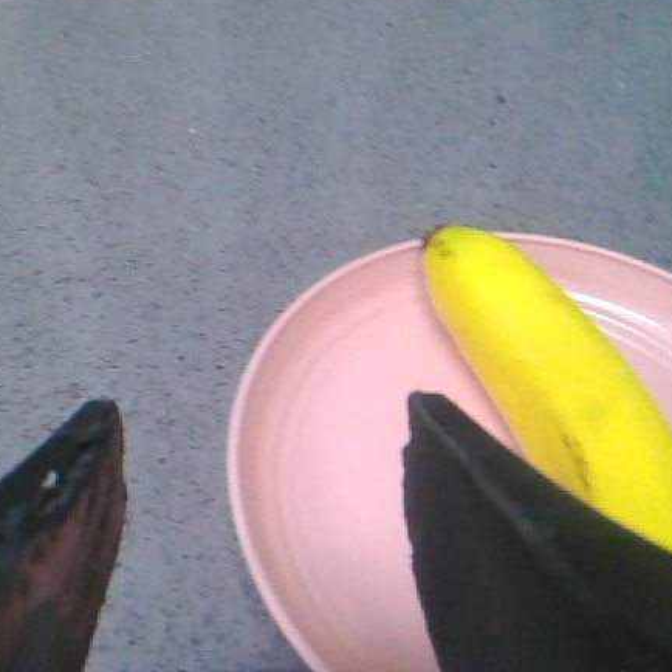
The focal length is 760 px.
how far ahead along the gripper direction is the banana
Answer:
The banana is 4.2 inches ahead.
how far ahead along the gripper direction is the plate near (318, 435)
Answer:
The plate is 5.5 inches ahead.
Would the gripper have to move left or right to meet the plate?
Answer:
Right.
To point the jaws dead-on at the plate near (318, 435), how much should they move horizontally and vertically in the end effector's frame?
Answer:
The gripper should go 0.9 inches right and 3.2 inches down.
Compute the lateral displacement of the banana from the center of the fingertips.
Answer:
Something like 3.9 inches right.
